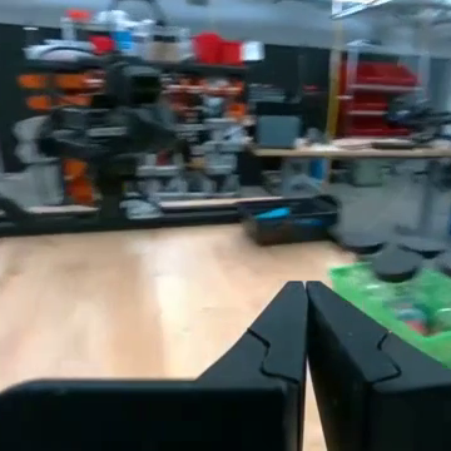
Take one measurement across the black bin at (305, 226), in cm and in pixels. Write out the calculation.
Real size ≈ 16.2 cm
Opposite edges: (243, 224), (337, 216)
Size in the image = sqrt((337 - 243)^2 + (224 - 216)^2) = 94 px
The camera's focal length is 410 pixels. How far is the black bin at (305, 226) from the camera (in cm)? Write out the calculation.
Distance = focal length * real size / size in the image = 410 * 16.2 / 94 = 70.7 cm
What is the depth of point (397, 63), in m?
4.896
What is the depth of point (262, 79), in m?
4.473
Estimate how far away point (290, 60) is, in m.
4.482
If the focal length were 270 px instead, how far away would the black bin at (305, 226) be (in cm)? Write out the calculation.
Distance = focal length * real size / size in the image = 270 * 16.2 / 94 = 46.5 cm
